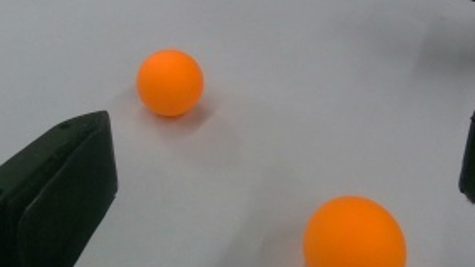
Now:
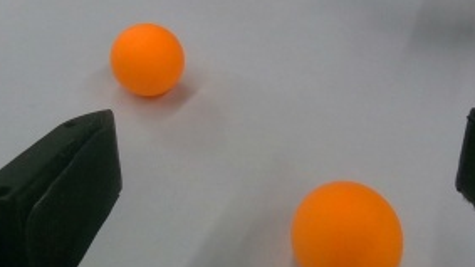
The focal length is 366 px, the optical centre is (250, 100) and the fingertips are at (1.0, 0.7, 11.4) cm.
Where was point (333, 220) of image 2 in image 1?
[341, 231]
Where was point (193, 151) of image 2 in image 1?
[211, 167]
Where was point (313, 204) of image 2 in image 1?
[322, 215]
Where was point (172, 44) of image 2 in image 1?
[192, 68]
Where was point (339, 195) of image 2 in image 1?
[347, 208]
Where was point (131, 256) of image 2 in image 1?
[150, 263]
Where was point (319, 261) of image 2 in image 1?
out of view
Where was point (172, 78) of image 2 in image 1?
[192, 99]
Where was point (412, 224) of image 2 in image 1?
[416, 238]
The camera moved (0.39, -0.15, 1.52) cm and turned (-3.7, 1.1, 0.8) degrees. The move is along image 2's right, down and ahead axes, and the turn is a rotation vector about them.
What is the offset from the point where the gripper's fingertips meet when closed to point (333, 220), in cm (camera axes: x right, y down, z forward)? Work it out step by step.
In image 1: (341, 231)
Lens distortion: small
Corrected for the turn = (341, 231) rotated by (3.7, -1.1, -0.8) degrees = (333, 203)
Parallax in y = 203 - 220 = -17 px
Pixels from centre = 203 - 100 = 103 px
Depth = (focal length * move down - pixels from centre * move ahead) / parallax = (366 * (-0.15) - 103 * 1.52) / (-17) = (-54.9 - 156.56) / (-17) = -211.46 / (-17) = 12.4 cm
Right of the camera = (x - centre x) * depth / focal length = (333 - 250) * 12.4 / 366 = 2.8 cm
Down from the camera = (y - centre y) * depth / focal length = (220 - 100) * 12.4 / 366 = 4.1 cm
Offset = (right, down, depth) - fingertips = (2.8, 4.1, 12.4) - (1.0, 0.7, 11.4) = (1.8, 3.4, 1.0) cm
Would the fingertips close on that exact spot? no
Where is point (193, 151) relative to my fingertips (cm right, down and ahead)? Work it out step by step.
In image 1: (211, 167)
Lens distortion: small
Corrected for the turn = (211, 167) rotated by (3.7, -1.1, -0.8) degrees = (205, 144)
Parallax in x = 205 - 193 = 12 px
Pixels from centre = 205 - 250 = -45 px
Depth = (focal length * move right - pixels from centre * move ahead) / parallax = (366 * 0.39 - (-45) * 1.52) / 12 = (142.74 - (-68.4)) / 12 = 211.14 / 12 = 17.6 cm
Right of the camera = (x - centre x) * depth / focal length = (193 - 250) * 17.6 / 366 = -2.7 cm
Down from the camera = (y - centre y) * depth / focal length = (151 - 100) * 17.6 / 366 = 2.5 cm
Offset = (right, down, depth) - fingertips = (-2.7, 2.5, 17.6) - (1.0, 0.7, 11.4) = (-3.7, 1.8, 6.2) cm
Would the fingertips close on that exact spot? no
